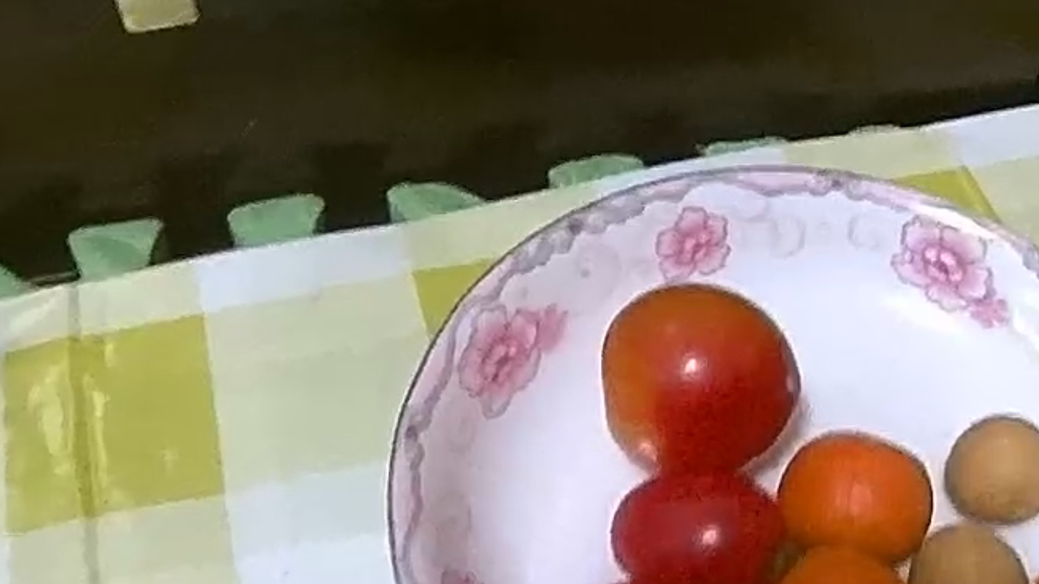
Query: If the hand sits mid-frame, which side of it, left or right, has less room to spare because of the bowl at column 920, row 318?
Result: right
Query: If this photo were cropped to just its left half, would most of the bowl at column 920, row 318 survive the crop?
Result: no
